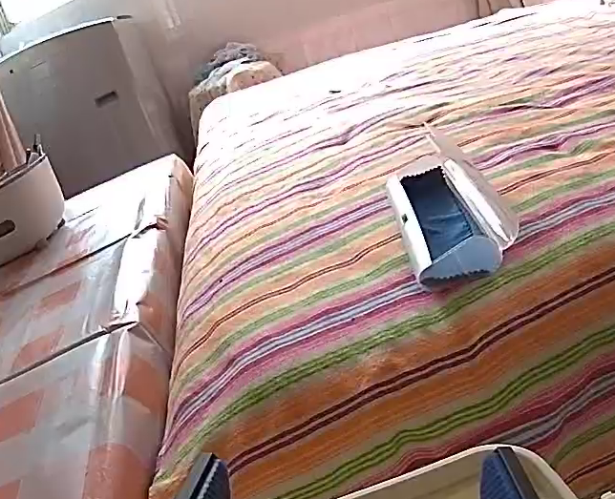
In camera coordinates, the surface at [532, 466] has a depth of 0.209m.
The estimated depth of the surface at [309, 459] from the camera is 0.297m.
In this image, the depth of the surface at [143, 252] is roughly 0.632m.
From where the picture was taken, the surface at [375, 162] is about 0.596m away.
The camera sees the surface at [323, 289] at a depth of 0.398m.
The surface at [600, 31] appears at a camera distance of 0.947m.
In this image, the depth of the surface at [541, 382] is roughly 0.303m.
